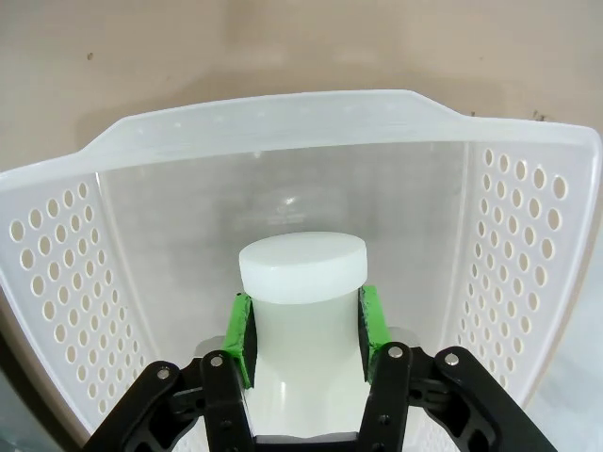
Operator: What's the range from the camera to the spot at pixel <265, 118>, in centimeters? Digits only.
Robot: 7.4
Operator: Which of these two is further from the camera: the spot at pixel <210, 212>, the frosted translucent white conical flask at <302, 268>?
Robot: spot at pixel <210, 212>
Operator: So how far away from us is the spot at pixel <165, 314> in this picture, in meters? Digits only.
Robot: 0.185
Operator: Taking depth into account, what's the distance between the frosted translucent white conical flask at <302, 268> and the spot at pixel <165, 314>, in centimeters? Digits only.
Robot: 10.7
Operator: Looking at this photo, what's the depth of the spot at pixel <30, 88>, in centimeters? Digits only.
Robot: 12.9
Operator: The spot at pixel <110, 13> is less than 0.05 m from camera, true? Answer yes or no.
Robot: No
